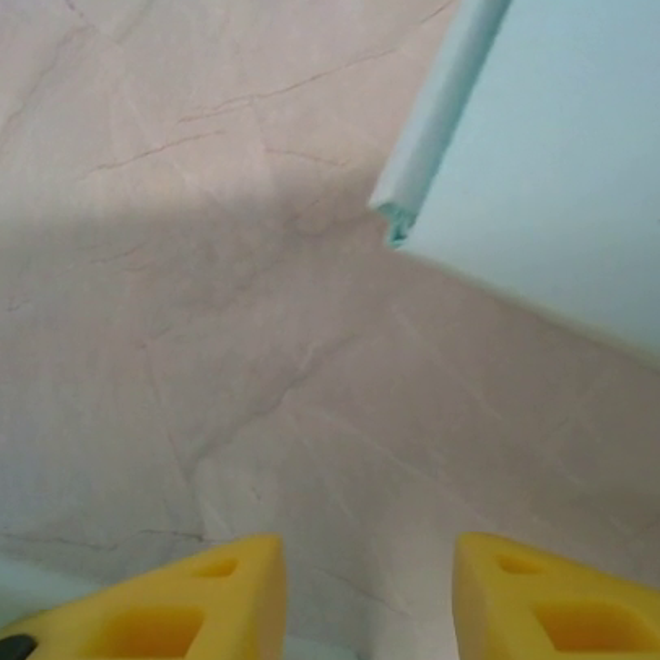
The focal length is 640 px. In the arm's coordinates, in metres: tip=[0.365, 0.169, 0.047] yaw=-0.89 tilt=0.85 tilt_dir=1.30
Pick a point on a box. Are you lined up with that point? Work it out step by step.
Box: pixel (657, 129)
Where the gripper would land if lowered straight down: (470, 538)
Offset right in the image ≈ 0.046 m
Offset up in the image ≈ 0.052 m
Image right, in the arm's axes = (cos(yaw), sin(yaw)) = (cos(-0.89), sin(-0.89)) = (0.629, -0.777)
Image up, in the arm's axes = (-sin(yaw), cos(yaw)) = (0.777, 0.629)
Move = offset right * image right + offset up * image up = 0.046 * (0.629, -0.777) + 0.052 * (0.777, 0.629) = (0.069, -0.003) m
Target = tip + move = (0.365, 0.169) + (0.069, -0.003) = (0.434, 0.166) m
Length of the move = sqrt(0.069^2 + (-0.003)^2) = 0.069 m
Lined up (within 0.02 m)? 0.069 >= 0.02, so no
